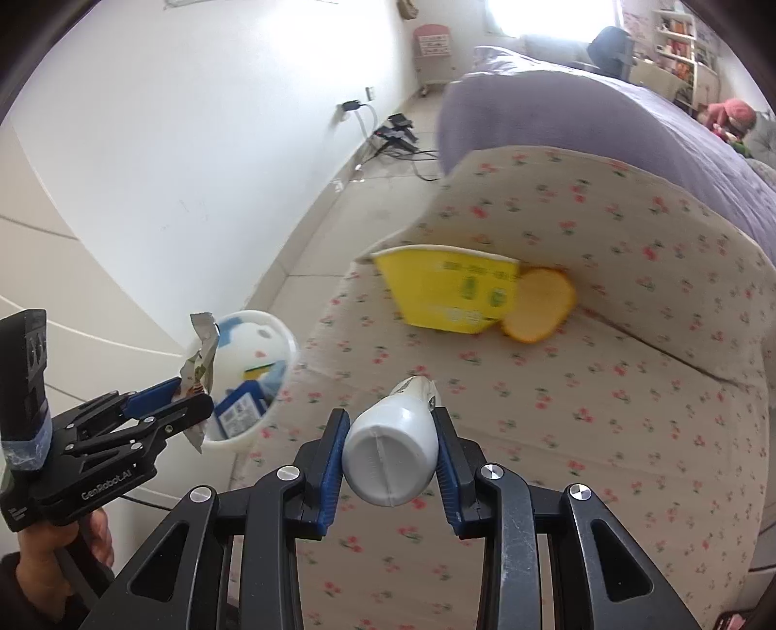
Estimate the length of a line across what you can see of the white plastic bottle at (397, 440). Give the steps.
Real size ~ 3.0 cm
Endpoints: (346, 439), (438, 442)
Apparent size = sqrt((438 - 346)**2 + (442 - 439)**2) = 92 px
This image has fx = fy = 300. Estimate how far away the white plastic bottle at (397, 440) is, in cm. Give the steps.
Depth = focal length * real size / apparent size = 300 * 3.0 / 92 = 9.8 cm
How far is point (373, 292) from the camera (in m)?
0.319
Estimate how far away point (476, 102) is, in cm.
20.4
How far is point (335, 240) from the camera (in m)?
0.919
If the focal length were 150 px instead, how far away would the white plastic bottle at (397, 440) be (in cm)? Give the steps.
Depth = focal length * real size / apparent size = 150 * 3.0 / 92 = 4.9 cm
